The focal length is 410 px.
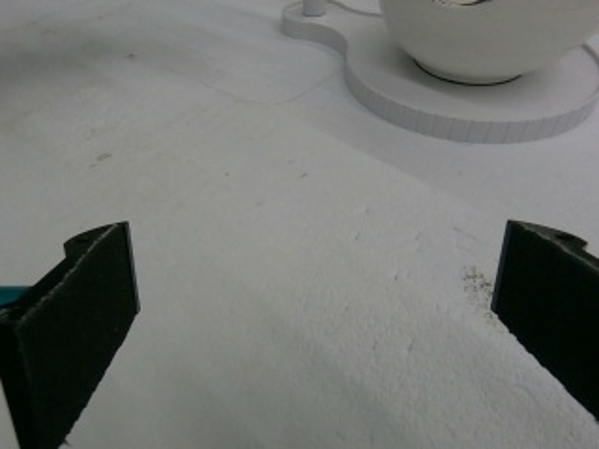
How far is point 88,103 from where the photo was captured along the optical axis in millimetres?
292

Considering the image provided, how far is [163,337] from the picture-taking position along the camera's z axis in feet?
0.530

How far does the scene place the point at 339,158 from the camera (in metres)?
0.239

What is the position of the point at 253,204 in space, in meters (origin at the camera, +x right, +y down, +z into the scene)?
(-0.025, -0.010, 0.214)

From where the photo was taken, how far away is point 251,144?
250mm

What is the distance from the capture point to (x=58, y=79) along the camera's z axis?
0.321 metres

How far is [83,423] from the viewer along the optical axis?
139 mm

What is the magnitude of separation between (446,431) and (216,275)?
0.107m

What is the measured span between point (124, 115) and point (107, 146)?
0.037 m

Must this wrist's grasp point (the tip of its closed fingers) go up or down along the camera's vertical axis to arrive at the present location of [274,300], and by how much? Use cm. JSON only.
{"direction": "down", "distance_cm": 2.6}

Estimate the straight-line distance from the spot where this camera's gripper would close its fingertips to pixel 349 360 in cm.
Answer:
6.4

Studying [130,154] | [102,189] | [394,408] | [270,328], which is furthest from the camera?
[130,154]

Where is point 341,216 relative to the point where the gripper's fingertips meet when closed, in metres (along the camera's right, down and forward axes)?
(0.020, -0.011, 0.094)

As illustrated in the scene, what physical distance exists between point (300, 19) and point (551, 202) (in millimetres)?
253

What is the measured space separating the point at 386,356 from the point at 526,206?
0.368 ft

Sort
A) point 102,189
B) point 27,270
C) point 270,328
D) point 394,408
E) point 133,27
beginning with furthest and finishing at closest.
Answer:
point 133,27
point 102,189
point 27,270
point 270,328
point 394,408

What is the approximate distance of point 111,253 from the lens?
82 mm

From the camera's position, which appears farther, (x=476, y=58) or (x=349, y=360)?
(x=476, y=58)

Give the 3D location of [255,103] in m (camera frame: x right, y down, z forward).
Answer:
(-0.031, -0.084, 0.283)

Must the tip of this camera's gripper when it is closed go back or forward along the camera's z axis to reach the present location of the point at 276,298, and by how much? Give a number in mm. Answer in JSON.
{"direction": "forward", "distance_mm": 61}

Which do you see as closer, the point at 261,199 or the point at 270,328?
the point at 270,328

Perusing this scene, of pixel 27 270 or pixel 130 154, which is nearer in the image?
pixel 27 270

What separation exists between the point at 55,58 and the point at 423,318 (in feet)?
1.227

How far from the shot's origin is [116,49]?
0.357 meters

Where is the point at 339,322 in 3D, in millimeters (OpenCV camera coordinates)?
(16, 40, 166)

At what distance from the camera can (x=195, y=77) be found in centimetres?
31.4

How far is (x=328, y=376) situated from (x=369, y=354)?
1.8 cm
